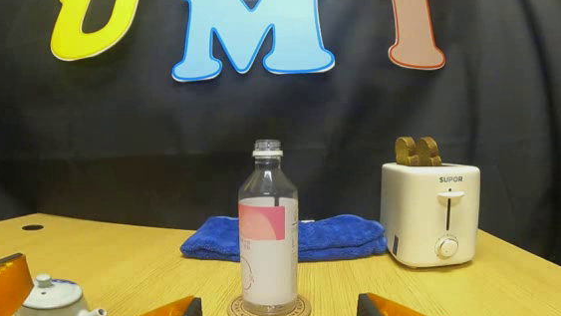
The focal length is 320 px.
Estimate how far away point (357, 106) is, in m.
0.64
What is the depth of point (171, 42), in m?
0.67
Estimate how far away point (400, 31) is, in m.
0.62
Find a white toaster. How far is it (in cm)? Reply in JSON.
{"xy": [428, 220], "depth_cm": 38.7}
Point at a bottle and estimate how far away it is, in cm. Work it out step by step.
Pixel: (269, 193)
Edges: (239, 227), (297, 227)
Size in pixels = 297 - 239 = 58 px
Physical size ≈ 5.3 cm
Distance = focal length × physical size / size in pixels = 320 × 5.3 / 58 = 29.2 cm
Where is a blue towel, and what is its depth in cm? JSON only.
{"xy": [340, 238], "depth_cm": 49.2}
